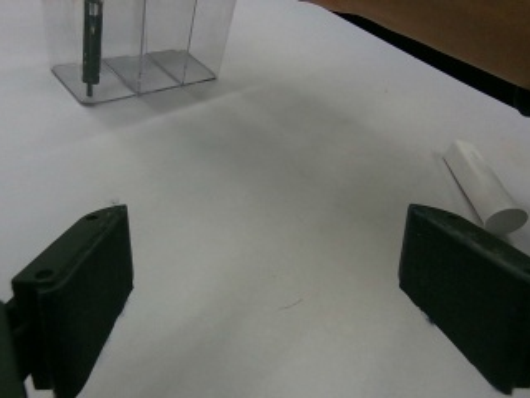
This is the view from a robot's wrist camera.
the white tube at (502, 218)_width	2.5 cm
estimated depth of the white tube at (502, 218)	25.1 cm
